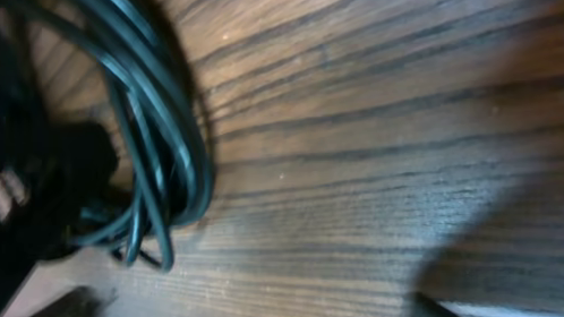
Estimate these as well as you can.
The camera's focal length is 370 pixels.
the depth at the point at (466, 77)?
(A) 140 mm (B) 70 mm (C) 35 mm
(B) 70 mm
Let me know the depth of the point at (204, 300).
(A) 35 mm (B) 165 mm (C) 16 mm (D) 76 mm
(B) 165 mm
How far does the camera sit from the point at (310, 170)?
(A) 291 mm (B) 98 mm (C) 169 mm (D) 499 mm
(B) 98 mm
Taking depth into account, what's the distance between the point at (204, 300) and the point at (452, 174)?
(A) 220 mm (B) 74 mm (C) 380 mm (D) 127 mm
(D) 127 mm
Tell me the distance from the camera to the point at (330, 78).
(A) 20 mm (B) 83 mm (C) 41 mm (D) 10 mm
(B) 83 mm
